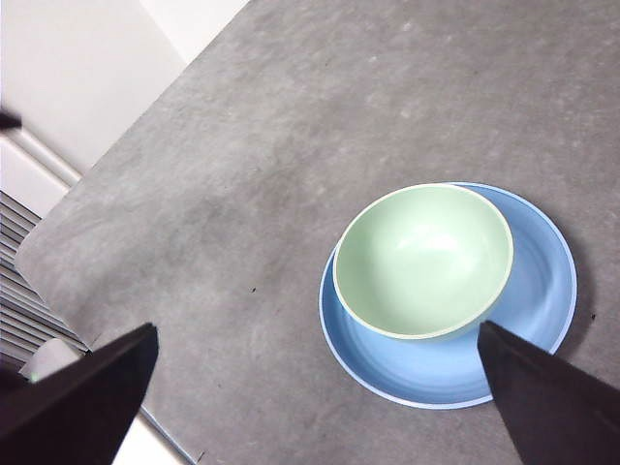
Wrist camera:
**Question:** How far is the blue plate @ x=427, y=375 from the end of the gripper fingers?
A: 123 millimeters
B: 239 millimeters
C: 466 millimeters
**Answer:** B

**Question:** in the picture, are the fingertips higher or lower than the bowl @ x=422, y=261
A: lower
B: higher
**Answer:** A

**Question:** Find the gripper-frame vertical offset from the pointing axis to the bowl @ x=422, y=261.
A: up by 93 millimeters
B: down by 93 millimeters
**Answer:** B

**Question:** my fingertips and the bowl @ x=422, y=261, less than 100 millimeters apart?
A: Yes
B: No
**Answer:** B

